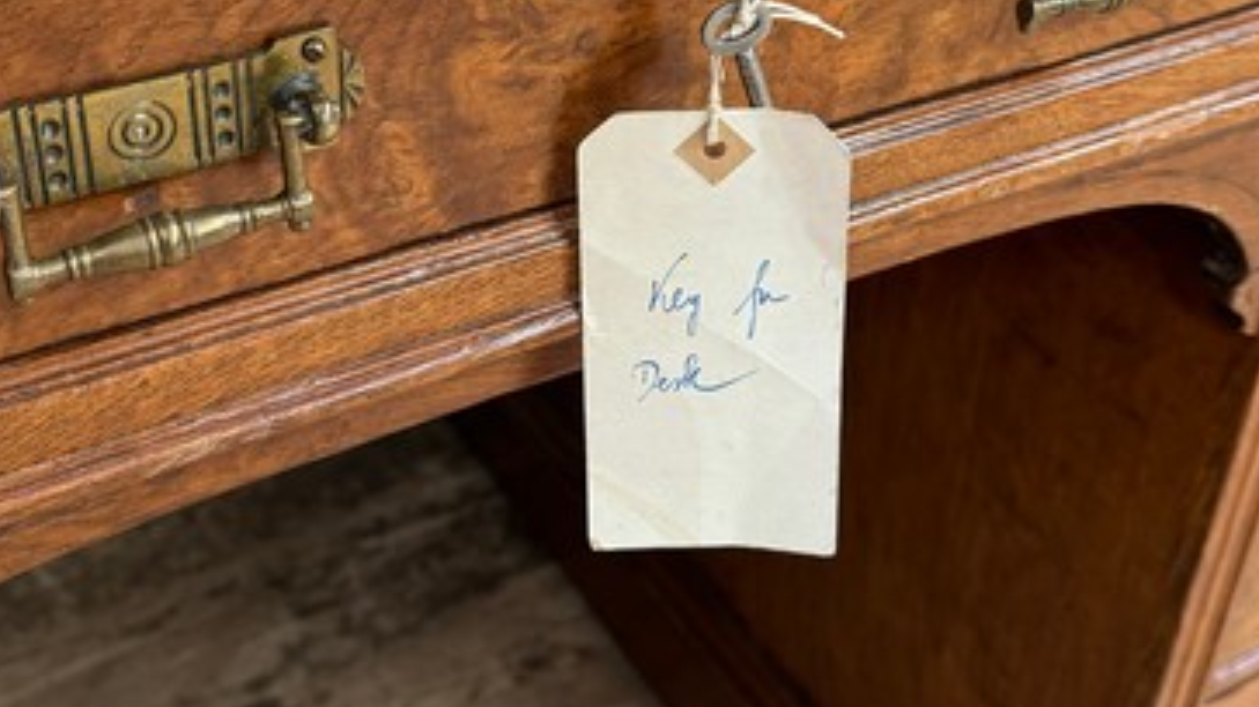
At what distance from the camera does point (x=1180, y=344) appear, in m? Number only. 0.751
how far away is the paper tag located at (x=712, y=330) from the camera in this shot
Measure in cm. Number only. 57.7
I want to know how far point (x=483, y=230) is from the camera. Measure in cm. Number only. 55.9
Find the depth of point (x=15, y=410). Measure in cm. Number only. 51.4
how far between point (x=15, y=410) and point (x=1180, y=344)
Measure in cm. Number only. 36.6
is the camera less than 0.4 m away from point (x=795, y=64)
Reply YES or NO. NO.
